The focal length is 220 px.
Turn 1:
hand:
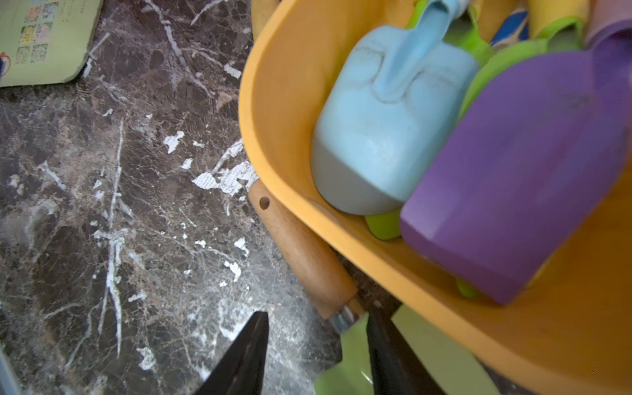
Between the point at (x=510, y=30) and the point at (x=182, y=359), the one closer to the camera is the point at (x=510, y=30).
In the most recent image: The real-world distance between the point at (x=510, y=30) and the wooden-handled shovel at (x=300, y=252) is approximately 5.9 inches.
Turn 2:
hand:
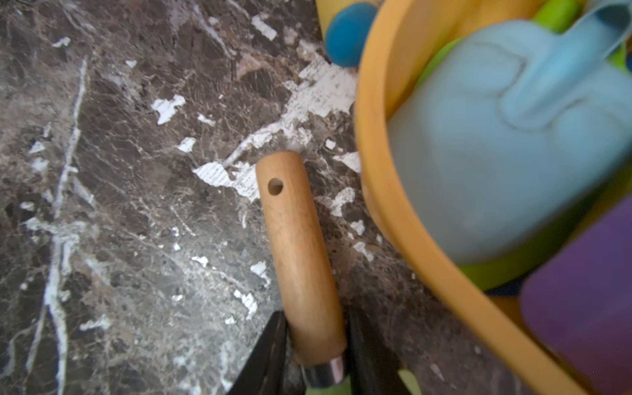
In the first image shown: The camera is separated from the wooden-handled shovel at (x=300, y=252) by 4.4 inches.
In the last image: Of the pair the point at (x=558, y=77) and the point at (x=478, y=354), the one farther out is the point at (x=478, y=354).
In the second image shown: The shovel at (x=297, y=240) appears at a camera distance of 3.6 inches.
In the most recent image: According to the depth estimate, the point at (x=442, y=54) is 3.9 inches from the camera.
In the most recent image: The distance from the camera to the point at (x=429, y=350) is 4.0 inches.
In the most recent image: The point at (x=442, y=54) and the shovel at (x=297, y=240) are 3.9 inches apart.
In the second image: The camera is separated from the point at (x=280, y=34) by 5.0 inches.
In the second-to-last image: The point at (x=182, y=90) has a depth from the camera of 7.2 inches.
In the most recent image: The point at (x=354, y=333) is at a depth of 3.1 inches.
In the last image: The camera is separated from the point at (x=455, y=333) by 4.0 inches.
